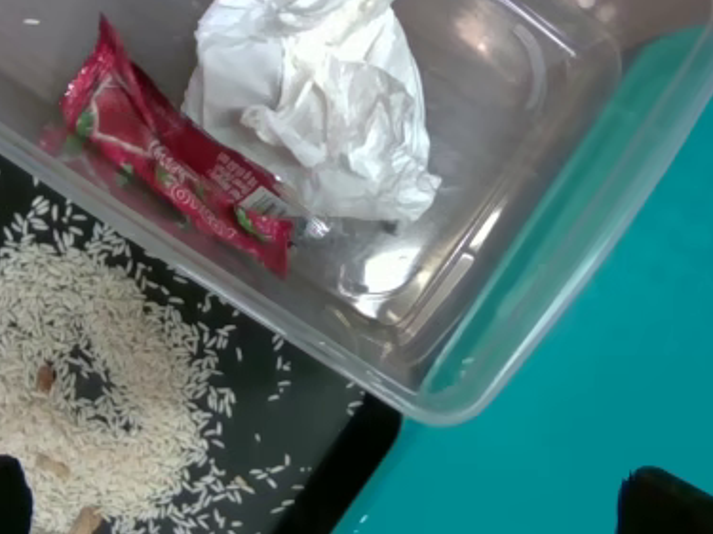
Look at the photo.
### From the fingertips, how would one move along the gripper's axes to arrive at the red sauce packet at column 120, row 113 (mm)?
84 millimetres to the left, then 20 millimetres up, then 184 millimetres forward

